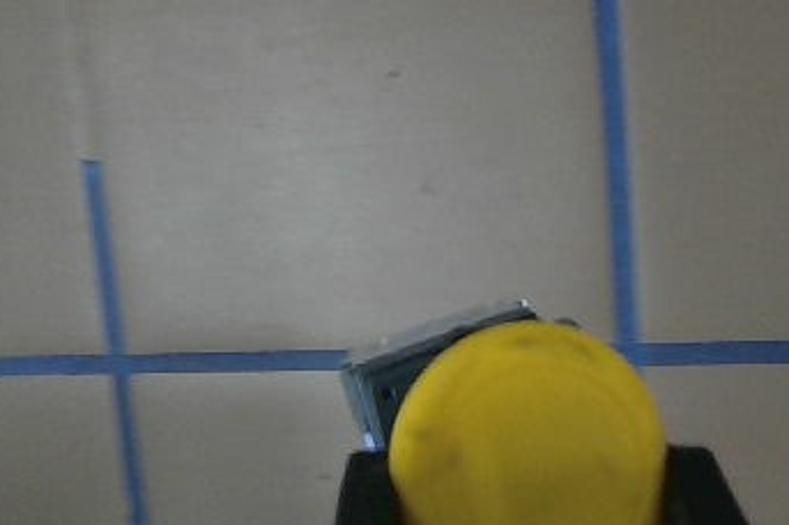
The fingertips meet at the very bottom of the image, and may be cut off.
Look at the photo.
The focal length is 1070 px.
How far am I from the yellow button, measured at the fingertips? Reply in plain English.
2.1 centimetres away.

